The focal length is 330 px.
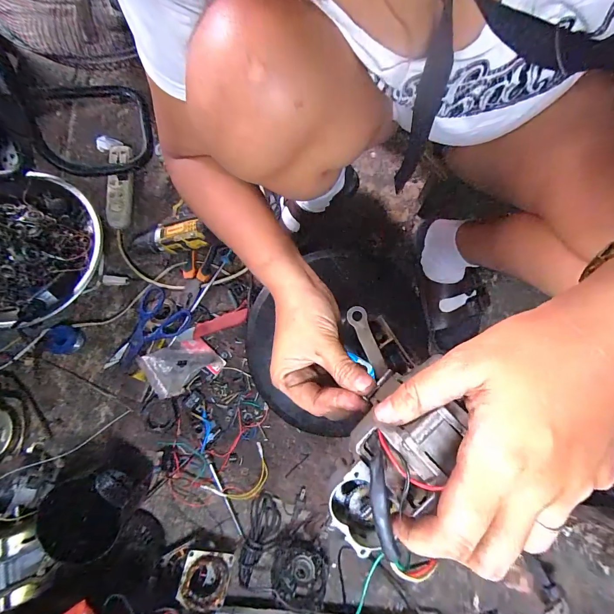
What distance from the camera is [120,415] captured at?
0.62 metres

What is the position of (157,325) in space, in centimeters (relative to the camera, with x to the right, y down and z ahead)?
(-28.1, 3.5, 62.4)

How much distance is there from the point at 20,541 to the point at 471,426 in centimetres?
66.5

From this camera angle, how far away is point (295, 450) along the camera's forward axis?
59.4 centimetres

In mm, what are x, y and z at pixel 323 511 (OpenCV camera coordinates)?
(29, 362, 586)

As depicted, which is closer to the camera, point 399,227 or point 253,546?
point 253,546

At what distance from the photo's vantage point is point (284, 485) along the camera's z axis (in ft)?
1.94

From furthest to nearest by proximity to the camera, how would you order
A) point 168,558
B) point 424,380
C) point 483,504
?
point 168,558, point 424,380, point 483,504

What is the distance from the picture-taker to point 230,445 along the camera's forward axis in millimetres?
604

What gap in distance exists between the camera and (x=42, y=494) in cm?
54.9

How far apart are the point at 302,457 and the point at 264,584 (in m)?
0.22

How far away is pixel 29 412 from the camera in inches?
23.20

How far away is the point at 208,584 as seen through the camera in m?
0.54

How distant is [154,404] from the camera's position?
61.0cm

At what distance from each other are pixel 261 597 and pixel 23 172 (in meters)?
0.86

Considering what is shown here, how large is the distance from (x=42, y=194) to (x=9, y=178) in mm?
51

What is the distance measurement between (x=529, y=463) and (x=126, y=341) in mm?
668

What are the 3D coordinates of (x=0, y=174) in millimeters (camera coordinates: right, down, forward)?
(-556, -240, 601)

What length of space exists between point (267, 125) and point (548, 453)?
0.779 ft

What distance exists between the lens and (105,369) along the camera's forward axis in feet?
2.08

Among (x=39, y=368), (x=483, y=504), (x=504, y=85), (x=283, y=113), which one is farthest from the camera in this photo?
(x=39, y=368)

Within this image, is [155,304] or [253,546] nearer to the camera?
[253,546]
